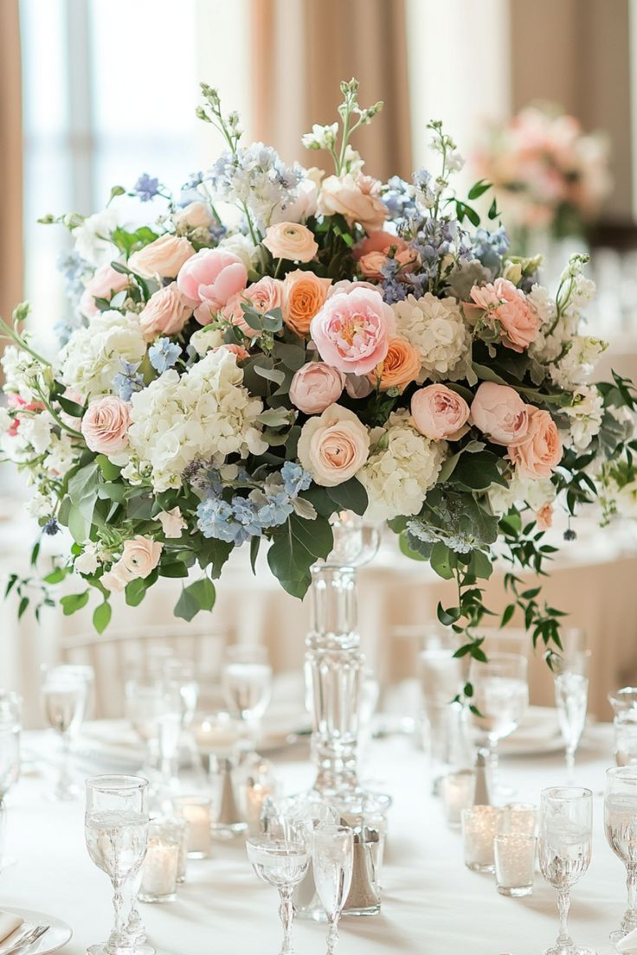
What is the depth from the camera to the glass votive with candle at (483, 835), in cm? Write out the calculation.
Opposite edges: (483, 805), (476, 873)
Actual size across the view ≈ 8.1 cm
Apparent size = sqrt((483 - 476)^2 + (873 - 805)^2) = 68 px
Focal length ≈ 2500 px
Depth = focal length * actual size / apparent size = 2500 * 8.1 / 68 = 297.8 cm
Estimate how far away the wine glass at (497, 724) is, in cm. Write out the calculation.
Opposite edges: (489, 655), (492, 804)
Actual size across the view ≈ 19.0 cm
Apparent size = sqrt((492 - 489)^2 + (804 - 655)^2) = 149 px
Depth = focal length * actual size / apparent size = 2500 * 19.0 / 149 = 318.8 cm
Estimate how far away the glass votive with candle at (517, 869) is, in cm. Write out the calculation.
Opposite edges: (514, 833), (514, 897)
Actual size across the view ≈ 7.3 cm
Apparent size = 897 - 833 = 64 px
Depth = focal length * actual size / apparent size = 2500 * 7.3 / 64 = 285.2 cm
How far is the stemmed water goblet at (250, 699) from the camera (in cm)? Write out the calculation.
Opposite edges: (254, 644), (254, 742)
Actual size across the view ≈ 13.0 cm
Apparent size = 742 - 644 = 98 px
Depth = focal length * actual size / apparent size = 2500 * 13.0 / 98 = 331.6 cm
